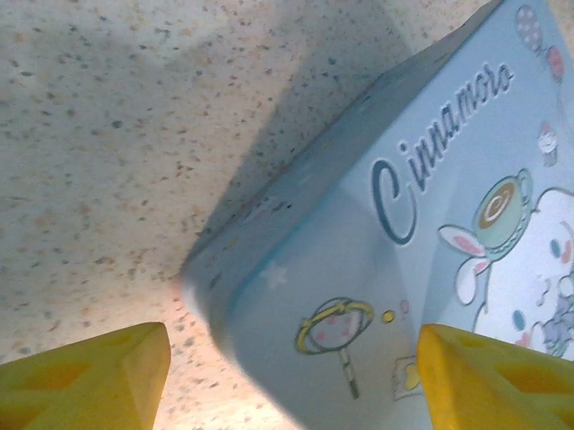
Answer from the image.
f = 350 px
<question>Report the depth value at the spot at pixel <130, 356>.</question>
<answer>Roughly 0.073 metres.</answer>
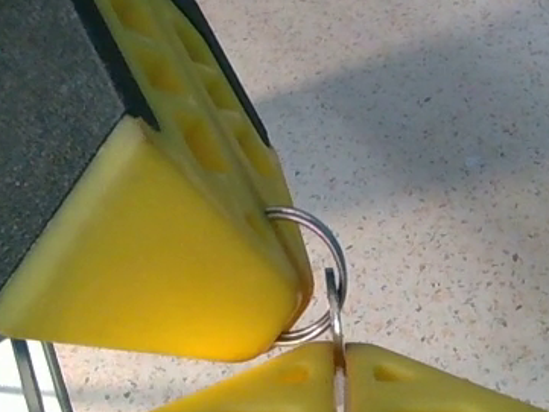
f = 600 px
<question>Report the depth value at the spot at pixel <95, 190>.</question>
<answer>Roughly 0.074 metres.</answer>
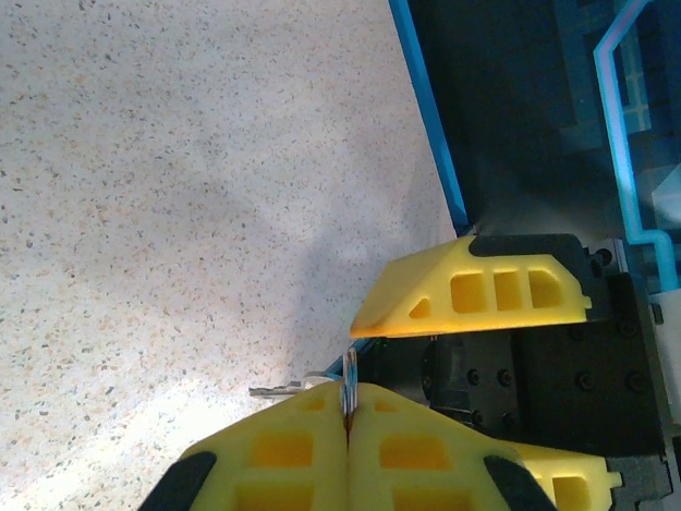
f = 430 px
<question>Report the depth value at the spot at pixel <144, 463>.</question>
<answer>Roughly 0.265 metres.</answer>
